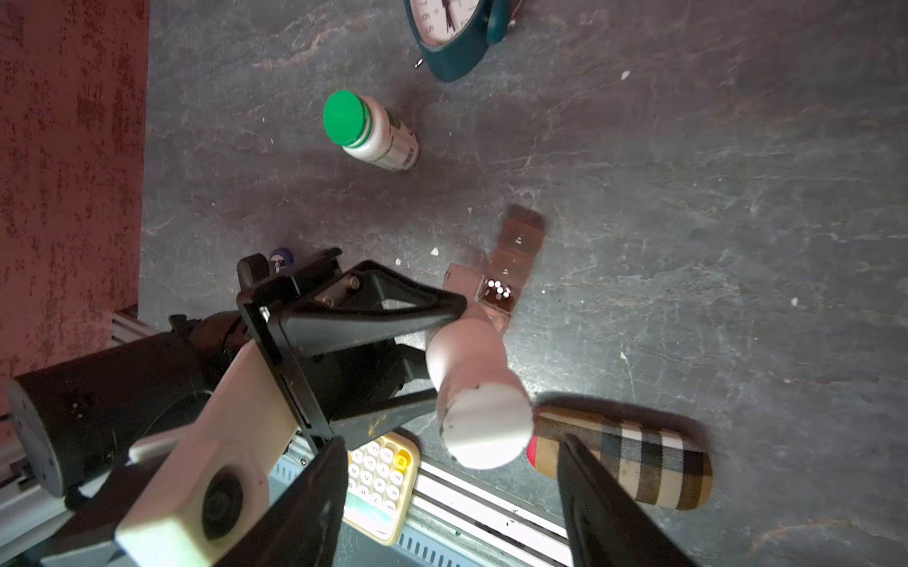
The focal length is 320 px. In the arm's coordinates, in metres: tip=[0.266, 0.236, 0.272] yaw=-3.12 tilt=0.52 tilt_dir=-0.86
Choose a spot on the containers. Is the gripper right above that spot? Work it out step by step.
Containers: at (511, 265)
Spot straight below the gripper: (453, 443)
Offset right in the image ≈ -0.016 m (as if seen from straight overhead; perspective puts the point's pixel right of the landing spot)
Offset up in the image ≈ 0.044 m
Image right, in the arm's axes = (cos(yaw), sin(yaw)) = (cos(-3.12), sin(-3.12)) = (-1.000, -0.022)
Image up, in the arm's axes = (-sin(yaw), cos(yaw)) = (0.022, -1.000)
Move = offset right * image right + offset up * image up = -0.016 * (-1.000, -0.022) + 0.044 * (0.022, -1.000) = (0.017, -0.044) m
New position = tip + move = (0.266, 0.236) + (0.017, -0.044) = (0.283, 0.192) m
Distance to move = sqrt(0.017^2 + (-0.044)^2) = 0.047 m
Lined up (within 0.02 m)? 0.047 >= 0.02, so no
